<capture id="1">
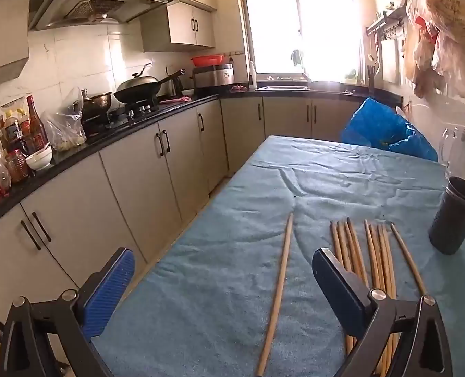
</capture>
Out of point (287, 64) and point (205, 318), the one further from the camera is point (287, 64).
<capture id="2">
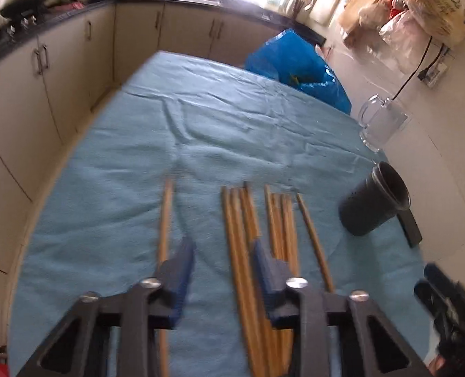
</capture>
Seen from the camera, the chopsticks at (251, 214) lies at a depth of 25.9 cm.
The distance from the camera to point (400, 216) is 38.0 cm.
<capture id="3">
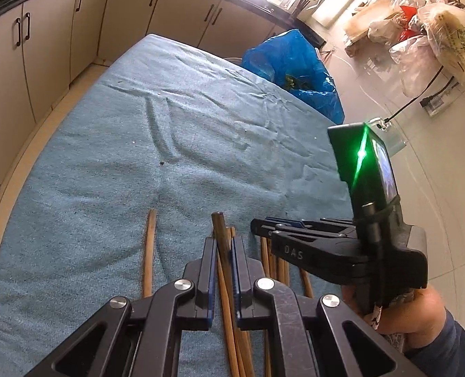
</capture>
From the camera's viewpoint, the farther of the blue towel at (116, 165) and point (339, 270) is the blue towel at (116, 165).
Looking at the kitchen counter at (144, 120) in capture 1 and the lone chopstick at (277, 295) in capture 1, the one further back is the kitchen counter.
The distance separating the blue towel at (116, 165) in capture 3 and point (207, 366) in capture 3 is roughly 21.8 cm.
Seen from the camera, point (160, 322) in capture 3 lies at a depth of 5.7 cm.
